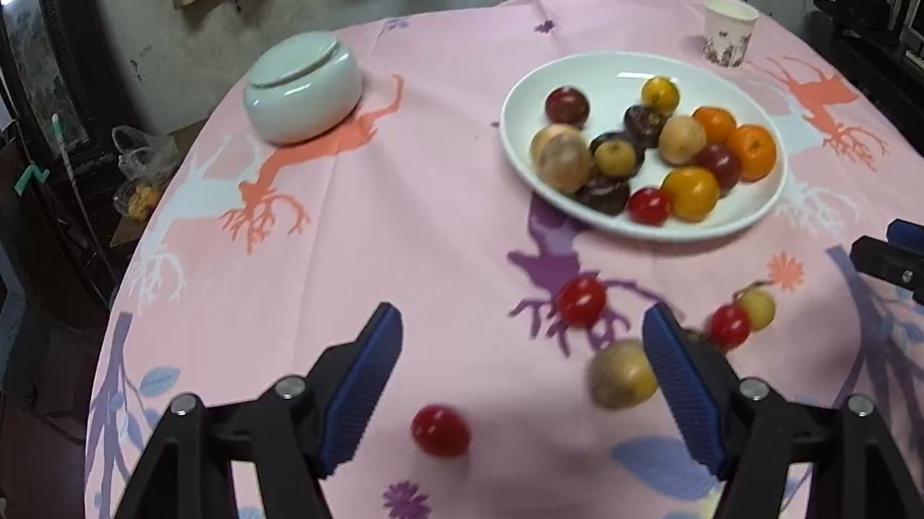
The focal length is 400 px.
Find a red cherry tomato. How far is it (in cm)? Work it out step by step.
Position in the image: (581, 301)
Edges: (555, 302), (606, 302)
Apparent span = 606 - 555 = 51 px
True span ≈ 3.0 cm
Distance = focal length × true span / apparent span = 400 × 3.0 / 51 = 23.5 cm
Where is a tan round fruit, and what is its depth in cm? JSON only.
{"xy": [621, 378], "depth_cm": 19.1}
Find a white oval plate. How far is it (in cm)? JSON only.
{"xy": [610, 79], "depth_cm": 40.8}
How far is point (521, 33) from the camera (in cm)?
50.3
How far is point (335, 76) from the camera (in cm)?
36.8
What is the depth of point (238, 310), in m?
0.240
